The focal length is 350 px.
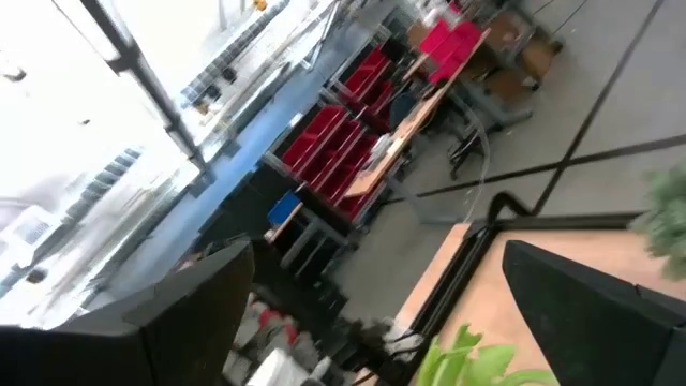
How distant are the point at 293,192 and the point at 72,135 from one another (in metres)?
2.31

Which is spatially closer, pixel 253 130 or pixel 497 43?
pixel 497 43

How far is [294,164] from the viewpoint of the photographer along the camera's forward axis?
448.1 centimetres

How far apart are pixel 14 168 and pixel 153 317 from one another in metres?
3.75

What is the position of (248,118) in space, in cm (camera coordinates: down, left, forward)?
(-107.4, 134.9, 485.4)

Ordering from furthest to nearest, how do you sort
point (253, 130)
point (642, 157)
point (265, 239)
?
point (253, 130)
point (642, 157)
point (265, 239)

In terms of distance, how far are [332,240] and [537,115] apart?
2.66m

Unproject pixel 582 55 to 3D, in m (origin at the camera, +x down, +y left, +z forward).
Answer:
(-1.186, -2.019, 2.908)

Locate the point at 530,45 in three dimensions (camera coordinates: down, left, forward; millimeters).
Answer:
(-1425, -1769, 3275)

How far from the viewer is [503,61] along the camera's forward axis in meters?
3.21

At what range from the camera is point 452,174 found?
11.523 feet

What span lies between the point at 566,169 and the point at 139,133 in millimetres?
3915

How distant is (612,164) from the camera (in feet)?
6.04

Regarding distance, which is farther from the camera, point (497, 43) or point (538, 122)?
point (497, 43)

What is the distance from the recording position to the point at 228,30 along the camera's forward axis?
3.85m

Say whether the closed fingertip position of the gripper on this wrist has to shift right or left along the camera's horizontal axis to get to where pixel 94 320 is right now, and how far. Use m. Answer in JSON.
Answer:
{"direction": "left", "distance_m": 0.054}

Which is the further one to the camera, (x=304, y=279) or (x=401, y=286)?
(x=304, y=279)

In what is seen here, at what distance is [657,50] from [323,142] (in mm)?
3251

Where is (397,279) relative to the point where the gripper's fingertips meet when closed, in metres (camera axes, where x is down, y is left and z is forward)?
(0.710, -0.446, 2.894)

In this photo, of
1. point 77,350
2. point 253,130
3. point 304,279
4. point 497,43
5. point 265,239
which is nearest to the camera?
point 77,350

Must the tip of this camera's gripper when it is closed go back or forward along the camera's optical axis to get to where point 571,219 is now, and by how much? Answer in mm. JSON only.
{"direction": "forward", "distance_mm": 460}

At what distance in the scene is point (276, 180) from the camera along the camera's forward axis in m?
4.60

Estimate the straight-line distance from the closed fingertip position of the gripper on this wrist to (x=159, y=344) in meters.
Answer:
0.07

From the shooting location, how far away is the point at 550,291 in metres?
0.09

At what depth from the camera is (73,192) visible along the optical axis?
3403 millimetres

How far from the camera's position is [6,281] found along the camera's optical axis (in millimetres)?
3263

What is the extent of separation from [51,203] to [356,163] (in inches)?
129.42
